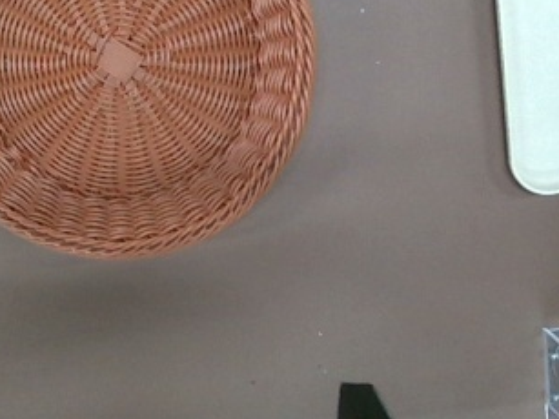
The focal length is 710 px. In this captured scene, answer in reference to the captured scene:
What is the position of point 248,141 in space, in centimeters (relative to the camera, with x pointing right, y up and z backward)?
(-2.5, 5.3, -54.9)

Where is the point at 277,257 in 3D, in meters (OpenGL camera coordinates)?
(-0.003, -0.040, -0.611)

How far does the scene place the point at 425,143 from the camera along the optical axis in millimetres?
603

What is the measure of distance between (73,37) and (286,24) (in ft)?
0.54

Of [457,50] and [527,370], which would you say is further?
[527,370]

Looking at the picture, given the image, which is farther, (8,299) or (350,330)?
(350,330)

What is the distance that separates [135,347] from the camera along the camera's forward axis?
0.61 m

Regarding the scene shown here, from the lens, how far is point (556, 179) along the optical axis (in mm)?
624

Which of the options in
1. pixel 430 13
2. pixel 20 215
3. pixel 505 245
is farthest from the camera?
pixel 505 245

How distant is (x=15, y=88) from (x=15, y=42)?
0.04 metres

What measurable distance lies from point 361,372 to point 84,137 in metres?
0.32

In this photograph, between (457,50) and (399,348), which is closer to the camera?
(457,50)

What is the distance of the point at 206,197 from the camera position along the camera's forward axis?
54.9cm

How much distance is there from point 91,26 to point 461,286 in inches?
15.08

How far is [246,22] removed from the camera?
1.762 ft

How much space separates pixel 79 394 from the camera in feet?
2.03

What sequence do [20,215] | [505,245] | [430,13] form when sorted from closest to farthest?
1. [20,215]
2. [430,13]
3. [505,245]

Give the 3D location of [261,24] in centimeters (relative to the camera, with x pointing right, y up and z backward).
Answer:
(-1.5, 14.0, -53.1)

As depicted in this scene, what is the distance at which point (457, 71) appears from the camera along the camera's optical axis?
0.59 m

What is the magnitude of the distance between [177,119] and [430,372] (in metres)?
0.32

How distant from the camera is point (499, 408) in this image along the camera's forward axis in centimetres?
67.9

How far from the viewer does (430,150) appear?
1.986ft

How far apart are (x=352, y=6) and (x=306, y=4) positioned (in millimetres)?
74
